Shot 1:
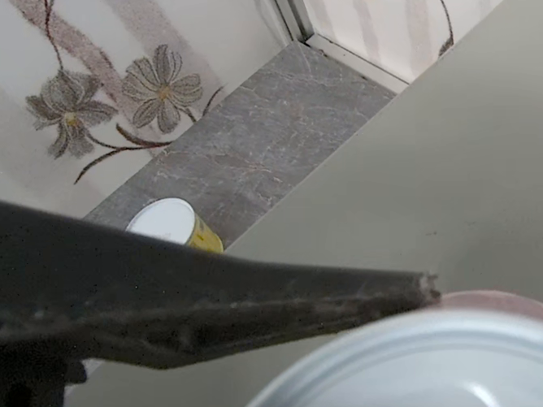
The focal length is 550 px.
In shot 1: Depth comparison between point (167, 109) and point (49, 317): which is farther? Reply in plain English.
That's point (167, 109).

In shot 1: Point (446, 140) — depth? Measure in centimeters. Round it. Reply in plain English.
Roughly 20 centimetres.

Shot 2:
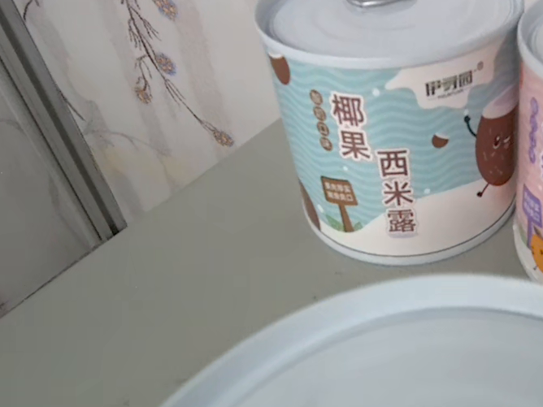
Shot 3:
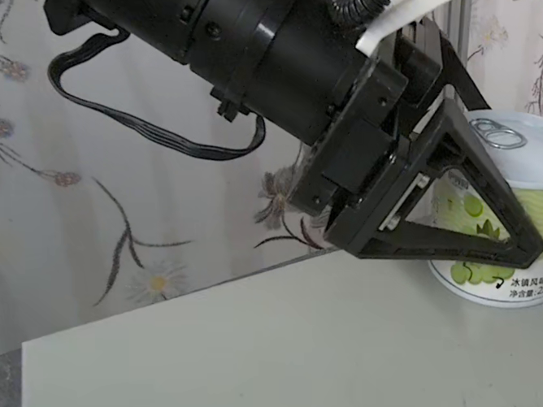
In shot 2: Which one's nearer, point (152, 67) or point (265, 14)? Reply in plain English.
point (265, 14)

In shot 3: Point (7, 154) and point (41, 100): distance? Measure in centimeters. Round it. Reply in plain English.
That's roughly 7 centimetres.

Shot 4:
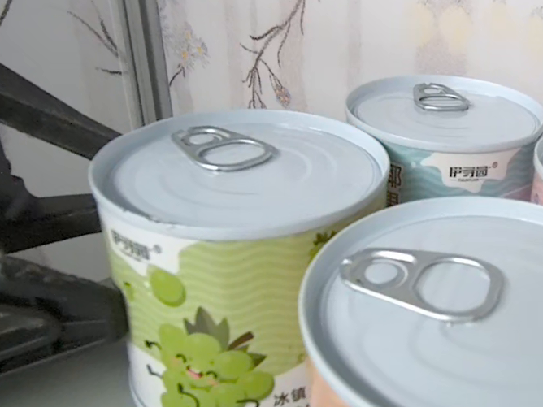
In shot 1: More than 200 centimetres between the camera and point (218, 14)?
no

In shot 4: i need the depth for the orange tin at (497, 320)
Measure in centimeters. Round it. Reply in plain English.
It's roughly 10 centimetres from the lens.

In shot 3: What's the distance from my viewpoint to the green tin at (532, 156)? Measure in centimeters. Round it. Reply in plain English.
I'd say 23 centimetres.

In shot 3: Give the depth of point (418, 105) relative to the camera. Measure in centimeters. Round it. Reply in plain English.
Close to 22 centimetres.

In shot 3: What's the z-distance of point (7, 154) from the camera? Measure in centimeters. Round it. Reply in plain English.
It's 76 centimetres away.

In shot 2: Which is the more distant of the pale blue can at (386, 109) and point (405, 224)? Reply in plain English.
I'd go with point (405, 224).

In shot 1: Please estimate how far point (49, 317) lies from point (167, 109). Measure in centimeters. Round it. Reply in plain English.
That's roughly 75 centimetres.

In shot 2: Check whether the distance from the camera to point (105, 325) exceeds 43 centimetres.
no

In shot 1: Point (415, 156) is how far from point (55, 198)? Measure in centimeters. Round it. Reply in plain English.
Roughly 68 centimetres.

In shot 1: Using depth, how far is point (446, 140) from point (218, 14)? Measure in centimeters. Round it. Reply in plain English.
roughly 65 centimetres

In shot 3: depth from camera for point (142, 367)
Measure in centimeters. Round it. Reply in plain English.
I'd say 24 centimetres.

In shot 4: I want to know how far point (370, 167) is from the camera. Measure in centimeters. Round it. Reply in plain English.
I'd estimate 16 centimetres.

